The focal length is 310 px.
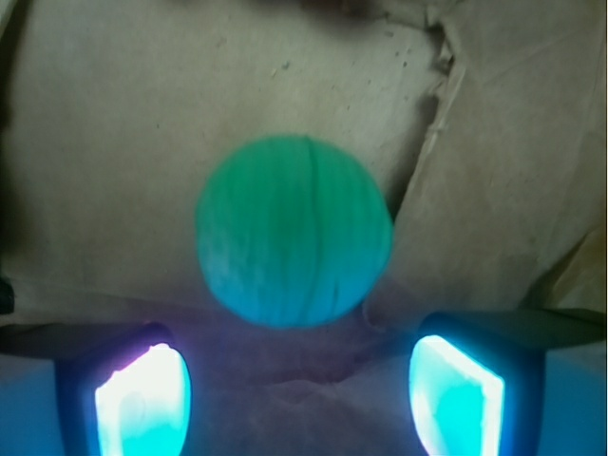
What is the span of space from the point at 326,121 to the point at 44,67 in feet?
0.224

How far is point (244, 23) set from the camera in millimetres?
72

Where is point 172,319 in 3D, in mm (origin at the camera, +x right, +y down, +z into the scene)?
(-32, 24, 86)

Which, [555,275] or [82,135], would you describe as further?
[555,275]

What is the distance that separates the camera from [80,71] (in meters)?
0.068

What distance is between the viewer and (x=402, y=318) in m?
0.089

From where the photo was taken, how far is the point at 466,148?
8.2 cm

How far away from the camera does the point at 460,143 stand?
0.081 metres

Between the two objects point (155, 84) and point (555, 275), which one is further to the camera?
point (555, 275)

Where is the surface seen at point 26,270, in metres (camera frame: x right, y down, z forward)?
(-0.070, 0.010, 0.078)

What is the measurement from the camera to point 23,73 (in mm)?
66

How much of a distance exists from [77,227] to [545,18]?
0.133 metres

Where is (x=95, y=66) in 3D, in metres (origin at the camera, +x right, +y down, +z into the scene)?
(-0.045, -0.038, 0.069)

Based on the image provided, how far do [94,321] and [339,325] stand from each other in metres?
0.068

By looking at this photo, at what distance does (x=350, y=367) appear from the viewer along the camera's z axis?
93 millimetres

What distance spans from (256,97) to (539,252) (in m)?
0.096

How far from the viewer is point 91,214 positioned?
0.076m

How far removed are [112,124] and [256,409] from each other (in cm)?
8.5

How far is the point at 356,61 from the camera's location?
7.7 cm

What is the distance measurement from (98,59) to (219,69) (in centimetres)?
2.8
